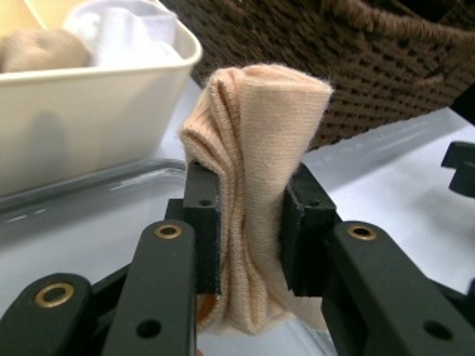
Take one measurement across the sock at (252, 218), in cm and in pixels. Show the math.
Actual span ~ 7.9 cm
Opposite edges: (250, 333), (257, 66)
Span in the image = sqrt((257 - 250)**2 + (333 - 66)**2) = 267 px
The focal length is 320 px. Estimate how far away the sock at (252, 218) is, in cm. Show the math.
Depth = focal length * actual span / span in the image = 320 * 7.9 / 267 = 9.5 cm
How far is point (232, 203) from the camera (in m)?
0.096
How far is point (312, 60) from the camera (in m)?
0.201
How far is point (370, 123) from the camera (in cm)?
32.4
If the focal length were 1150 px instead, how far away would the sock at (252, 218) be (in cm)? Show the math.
Depth = focal length * actual span / span in the image = 1150 * 7.9 / 267 = 34.0 cm
